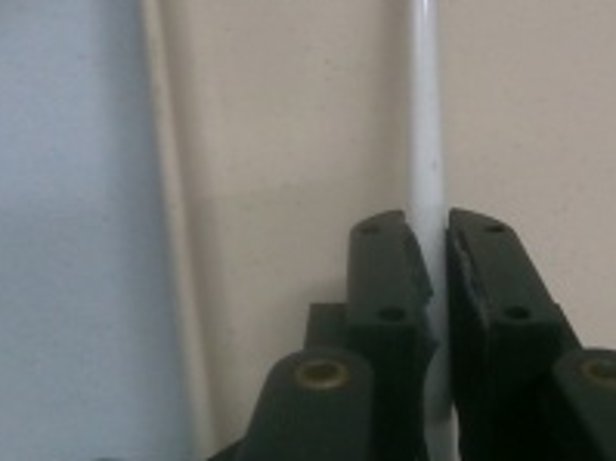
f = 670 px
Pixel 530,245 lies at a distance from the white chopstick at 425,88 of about 0.039 m.
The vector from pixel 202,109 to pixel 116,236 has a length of 0.028 m.
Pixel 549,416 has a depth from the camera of 0.071 m.
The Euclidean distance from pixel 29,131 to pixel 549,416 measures 0.094 m.
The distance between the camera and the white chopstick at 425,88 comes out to 0.137 m.
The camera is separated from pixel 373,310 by 0.080 m.
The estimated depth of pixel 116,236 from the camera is 0.116 m.
